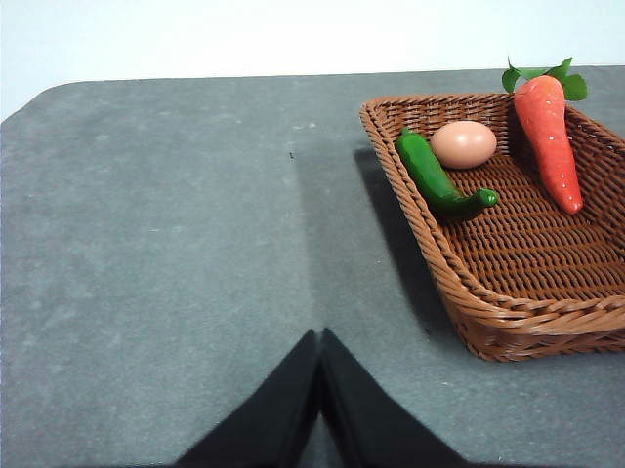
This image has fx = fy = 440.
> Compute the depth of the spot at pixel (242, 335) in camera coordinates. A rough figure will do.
~27 cm
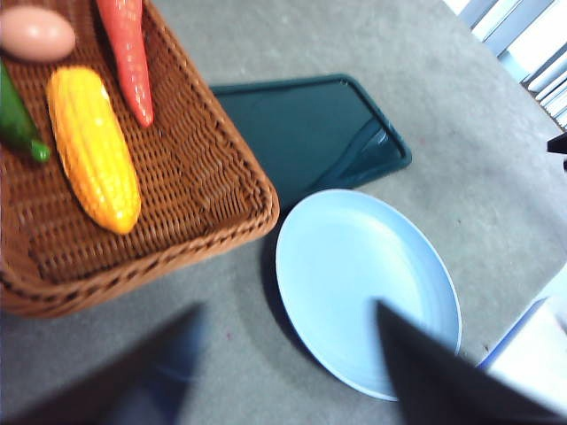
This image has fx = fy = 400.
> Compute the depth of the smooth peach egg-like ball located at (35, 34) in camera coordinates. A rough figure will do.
~32 cm
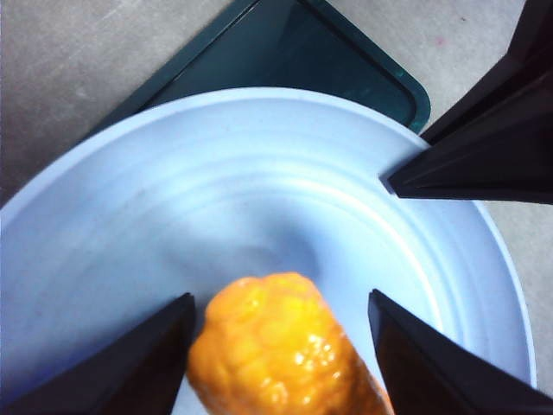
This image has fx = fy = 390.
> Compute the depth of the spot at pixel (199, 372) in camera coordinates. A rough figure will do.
~10 cm
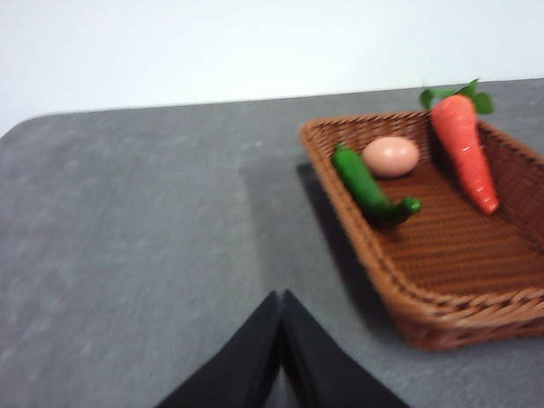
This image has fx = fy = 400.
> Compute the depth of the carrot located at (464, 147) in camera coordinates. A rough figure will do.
~39 cm
